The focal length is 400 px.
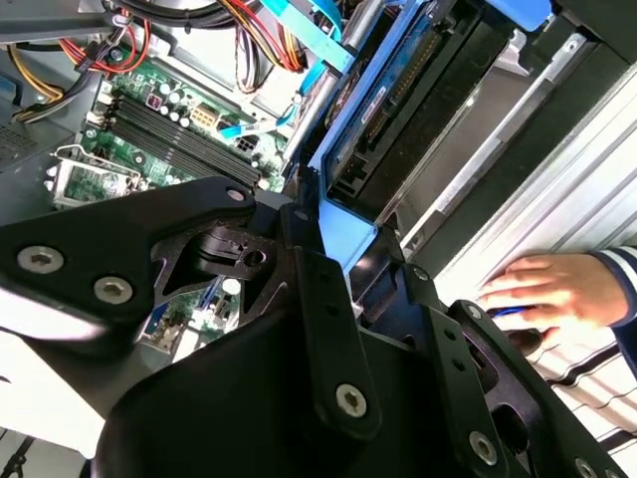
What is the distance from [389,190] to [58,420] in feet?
0.373

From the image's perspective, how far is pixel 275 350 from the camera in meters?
0.075

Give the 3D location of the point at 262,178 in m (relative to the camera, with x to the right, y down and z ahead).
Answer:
(-0.049, -0.052, 0.352)

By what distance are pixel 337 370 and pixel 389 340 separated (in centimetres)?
2.8

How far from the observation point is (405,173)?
139 millimetres

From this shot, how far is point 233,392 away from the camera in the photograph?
0.064 metres

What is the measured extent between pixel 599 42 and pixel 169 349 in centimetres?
42.1

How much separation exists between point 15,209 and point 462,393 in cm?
35.8

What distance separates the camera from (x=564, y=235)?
0.405 m

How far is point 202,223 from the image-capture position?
0.093 meters

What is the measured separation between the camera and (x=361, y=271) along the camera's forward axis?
0.140 meters

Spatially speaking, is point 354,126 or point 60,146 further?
point 60,146

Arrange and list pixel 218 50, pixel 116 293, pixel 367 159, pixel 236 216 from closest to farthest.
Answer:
pixel 116 293, pixel 236 216, pixel 367 159, pixel 218 50

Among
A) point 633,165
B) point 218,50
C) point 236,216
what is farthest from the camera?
point 633,165

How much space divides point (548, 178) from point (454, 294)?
0.508ft

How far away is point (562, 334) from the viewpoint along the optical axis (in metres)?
0.405

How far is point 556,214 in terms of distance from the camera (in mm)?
393

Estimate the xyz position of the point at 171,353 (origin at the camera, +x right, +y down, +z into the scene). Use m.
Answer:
(-0.152, 0.121, 0.411)

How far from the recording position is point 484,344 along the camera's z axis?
10.9 cm

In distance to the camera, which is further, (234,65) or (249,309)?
(234,65)

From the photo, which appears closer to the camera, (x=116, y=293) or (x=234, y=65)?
(x=116, y=293)

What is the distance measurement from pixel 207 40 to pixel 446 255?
0.249m

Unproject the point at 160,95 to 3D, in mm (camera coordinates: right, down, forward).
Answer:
(-128, -116, 320)
